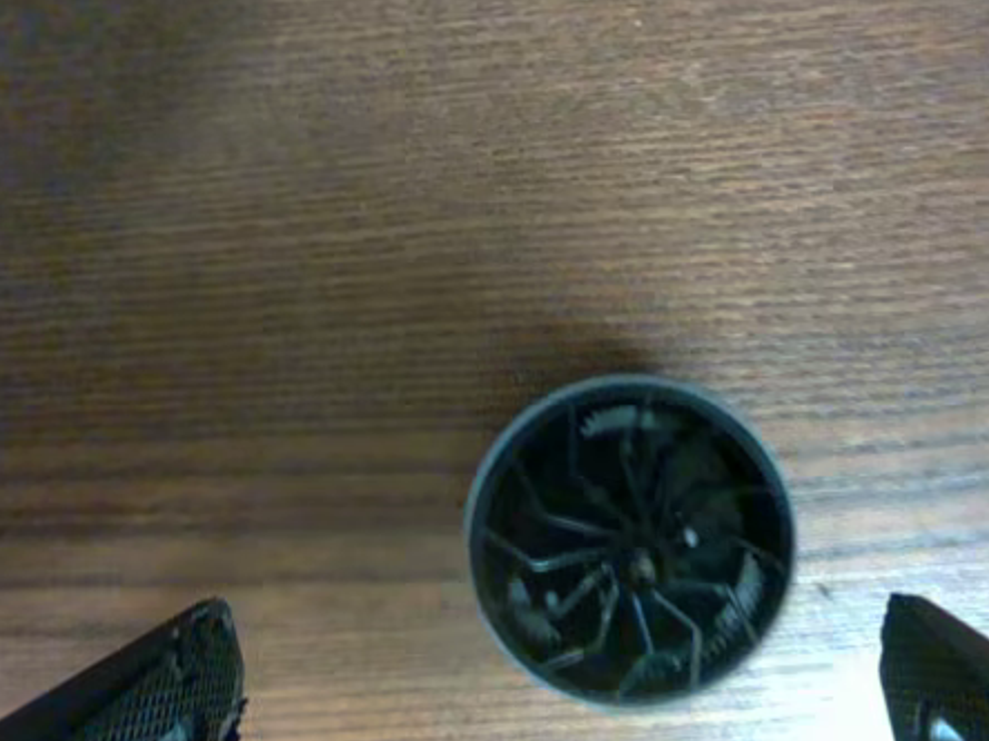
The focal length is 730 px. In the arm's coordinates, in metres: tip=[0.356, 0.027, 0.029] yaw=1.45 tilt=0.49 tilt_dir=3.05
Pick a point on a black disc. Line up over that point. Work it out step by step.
Black disc: at (629, 508)
Spot straight below the gripper: (542, 607)
Error right in the image ≈ 0.013 m
Error up in the image ≈ 0.015 m
Image right, in the arm's axes = (cos(yaw), sin(yaw)) = (cos(1.45), sin(1.45)) = (0.121, 0.993)
Image up, in the arm's axes = (-sin(yaw), cos(yaw)) = (-0.993, 0.121)
Move = error right × image right + error up × image up = 0.013 × (0.121, 0.993) + 0.015 × (-0.993, 0.121) = (-0.013, 0.015) m
New position = tip + move = (0.356, 0.027) + (-0.013, 0.015) = (0.343, 0.042) m
Distance to move = √((-0.013)² + 0.015²) = 0.01985 m
Lined up already (within 0.02 m)? 0.01985 < 0.02, so yes
